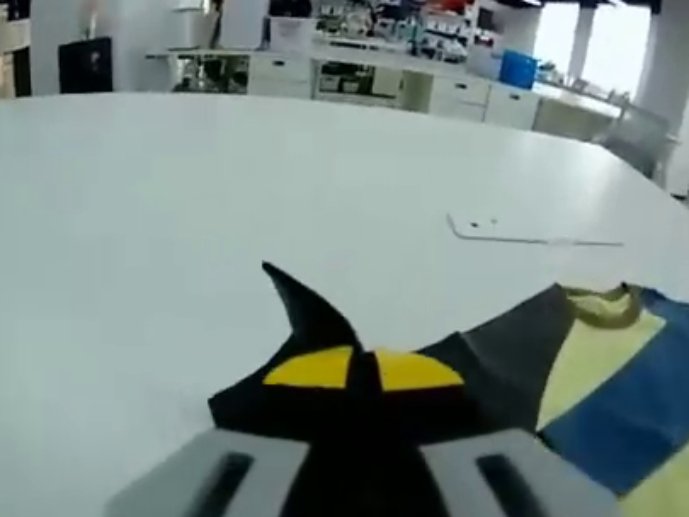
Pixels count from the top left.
Say how far the spot at pixel (347,109) is from the spot at pixel (616,128). Use cm.

Looks like 255.9 centimeters.

Compute the depth of the spot at pixel (499,203) in camera coordinates. Use cm.

Depth: 49.3 centimeters.

I'd like the distance from the camera to the spot at pixel (142,313). Use cm.

Its depth is about 26.0 centimeters.

Let me know the depth of the spot at pixel (616,128). Use cm.

The spot at pixel (616,128) sits about 209.9 centimeters away.

Please report the distance between the lens and the spot at pixel (347,109). Use cm.

I'd say 84.6 centimeters.

For this image, is the camera closer to the spot at pixel (220,109) or not, when compared with the spot at pixel (187,351)? Answer yes or no.

no

What distance separates the spot at pixel (538,381) from the camera, in cm?

Close to 23.9 centimeters.

